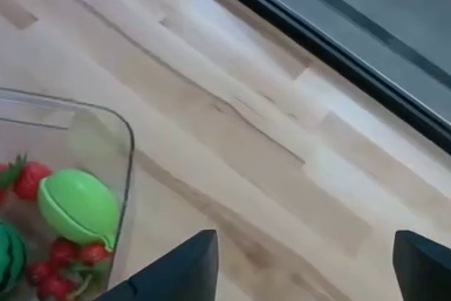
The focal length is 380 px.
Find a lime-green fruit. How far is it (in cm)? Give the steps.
Pixel: (77, 204)
Edges: (39, 198), (118, 214)
Size in the image = √((118 − 39)² + (214 − 198)²) = 81 px
Physical size ≈ 6.0 cm
Distance = focal length × physical size ÷ size in the image = 380 × 6.0 ÷ 81 = 28.1 cm
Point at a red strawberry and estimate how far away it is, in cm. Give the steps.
Pixel: (36, 171)
Edges: (20, 198), (41, 163)
Size in the image = √((41 − 20)² + (198 − 163)²) = 41 px
Physical size ≈ 3.3 cm
Distance = focal length × physical size ÷ size in the image = 380 × 3.3 ÷ 41 = 30.6 cm
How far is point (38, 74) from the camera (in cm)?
37.8
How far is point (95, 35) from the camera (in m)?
0.409
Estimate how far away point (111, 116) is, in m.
0.376
